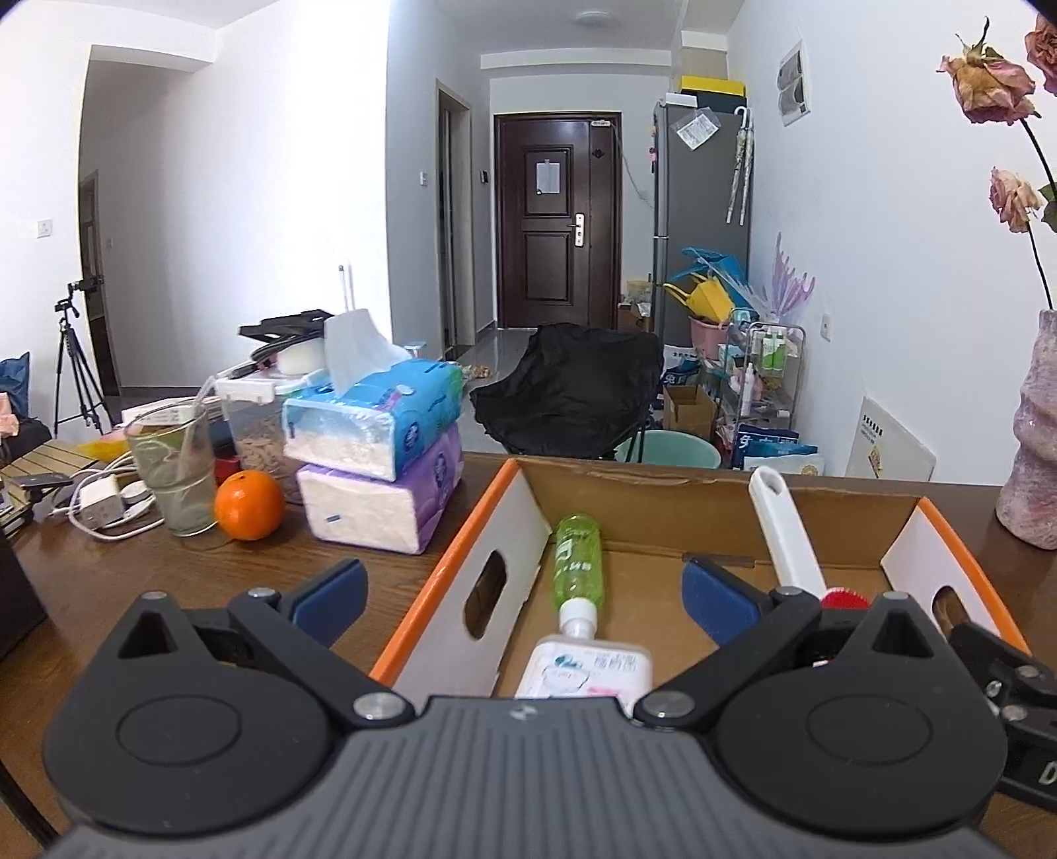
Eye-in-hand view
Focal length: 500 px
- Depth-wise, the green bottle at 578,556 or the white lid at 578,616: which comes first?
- The white lid is closer.
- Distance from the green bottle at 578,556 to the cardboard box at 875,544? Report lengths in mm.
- I'd say 242 millimetres.
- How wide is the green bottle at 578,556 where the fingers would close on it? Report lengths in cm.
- 3.0 centimetres or so.
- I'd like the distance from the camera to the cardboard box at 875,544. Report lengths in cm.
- About 31.3 centimetres.
